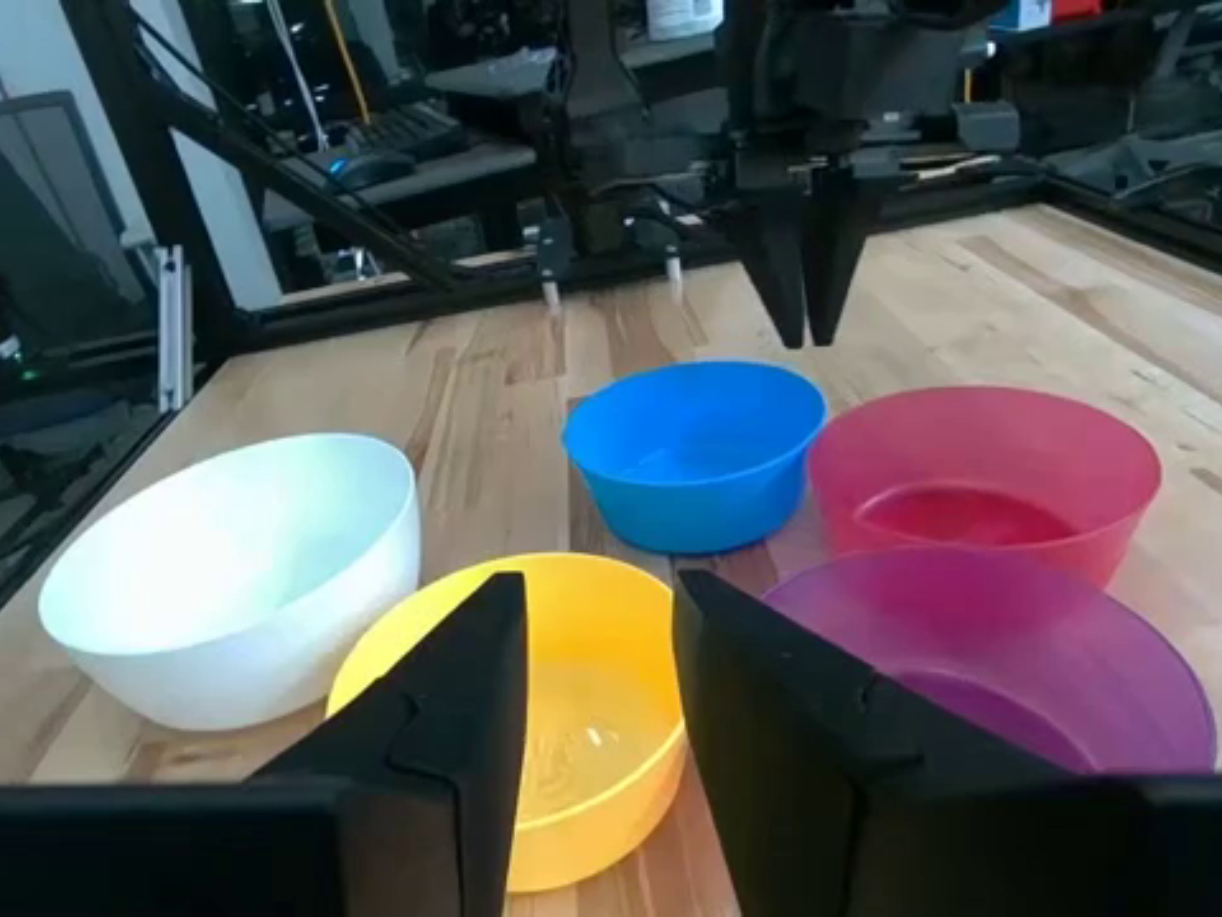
width across the white bowl at (x=220, y=589) (mm) = 133
the yellow bowl at (x=604, y=750) or the white bowl at (x=220, y=589) in front = yellow bowl
the blue bowl at (x=688, y=436) depth from viewpoint (mm) = 437
